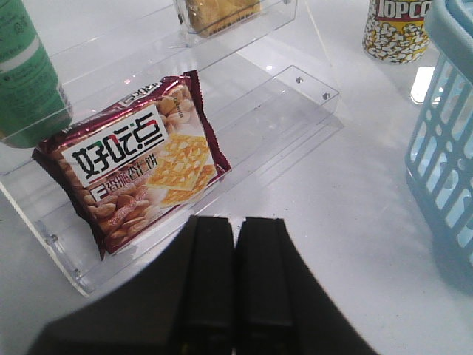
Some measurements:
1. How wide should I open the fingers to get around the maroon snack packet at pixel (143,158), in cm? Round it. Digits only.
14
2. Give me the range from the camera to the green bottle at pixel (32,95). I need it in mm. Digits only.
271
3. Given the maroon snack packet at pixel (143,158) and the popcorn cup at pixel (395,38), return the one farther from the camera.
popcorn cup
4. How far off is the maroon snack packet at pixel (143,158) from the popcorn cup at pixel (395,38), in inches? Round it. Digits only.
15
